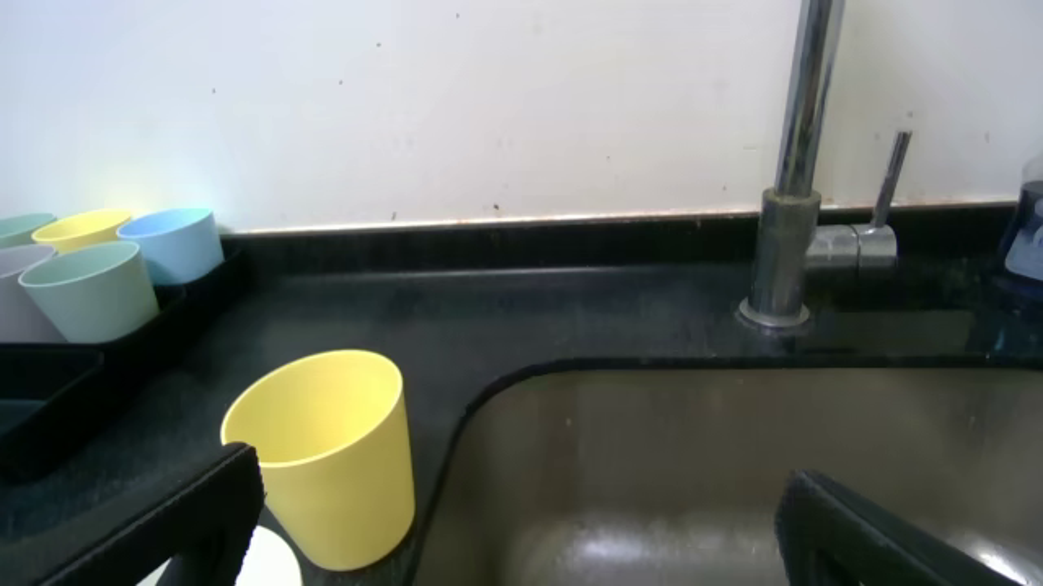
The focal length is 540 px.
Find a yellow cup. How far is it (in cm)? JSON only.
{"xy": [320, 414], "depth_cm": 26.9}
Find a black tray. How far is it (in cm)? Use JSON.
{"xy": [82, 393], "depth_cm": 34.1}
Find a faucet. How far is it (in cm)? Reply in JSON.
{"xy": [802, 244], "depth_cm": 36.9}
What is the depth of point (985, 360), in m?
0.346
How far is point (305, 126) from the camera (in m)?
0.478
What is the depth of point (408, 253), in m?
0.512
